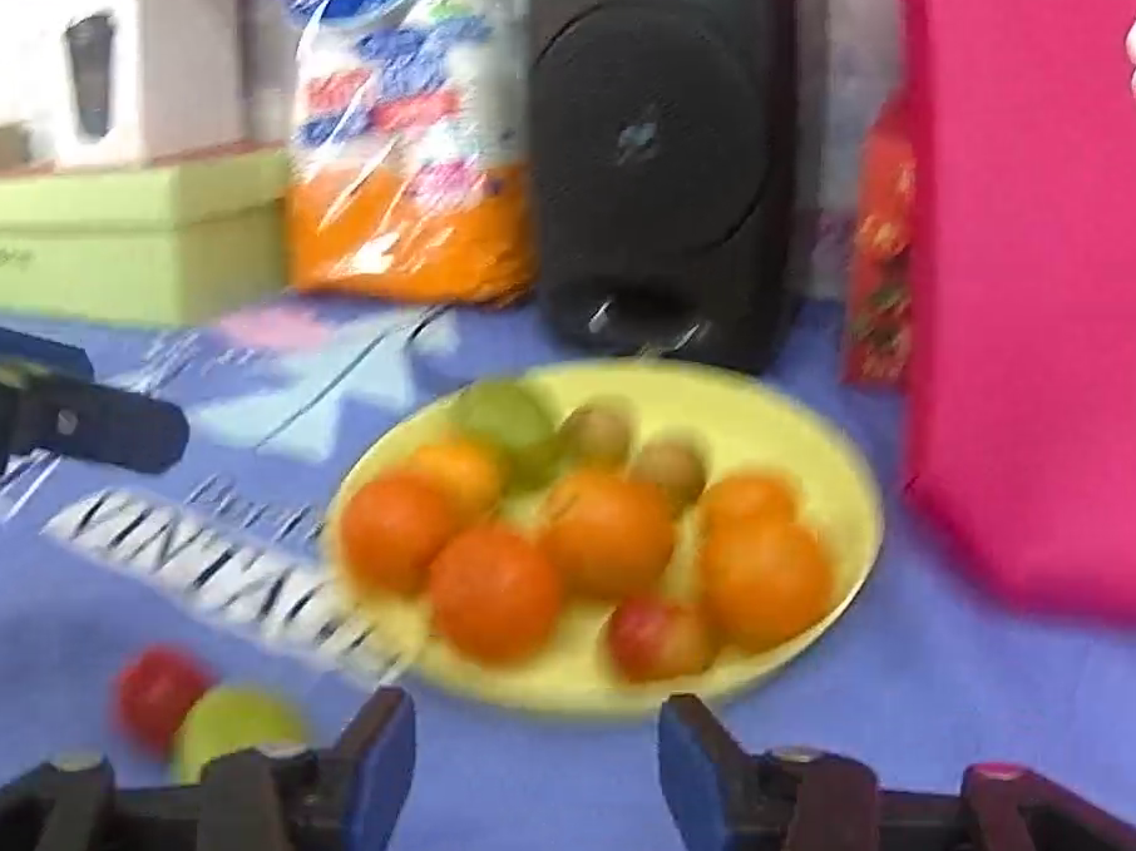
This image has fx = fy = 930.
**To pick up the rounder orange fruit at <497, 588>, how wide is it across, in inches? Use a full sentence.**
In reality, the rounder orange fruit at <497, 588> is 1.6 in wide.

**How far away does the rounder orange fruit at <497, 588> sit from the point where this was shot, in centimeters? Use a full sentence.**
Seen from the camera, the rounder orange fruit at <497, 588> lies at a depth of 25.5 cm.

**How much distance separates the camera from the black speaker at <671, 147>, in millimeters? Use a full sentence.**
Along the camera's viewing axis, the black speaker at <671, 147> is 373 mm out.

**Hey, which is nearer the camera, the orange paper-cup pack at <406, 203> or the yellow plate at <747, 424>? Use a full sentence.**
Comparing the orange paper-cup pack at <406, 203> and the yellow plate at <747, 424>, the smaller distance from the camera belongs to the yellow plate.

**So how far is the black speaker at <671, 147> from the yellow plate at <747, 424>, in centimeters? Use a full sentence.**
The estimated distance from the yellow plate at <747, 424> to the black speaker at <671, 147> is 12.4 cm.

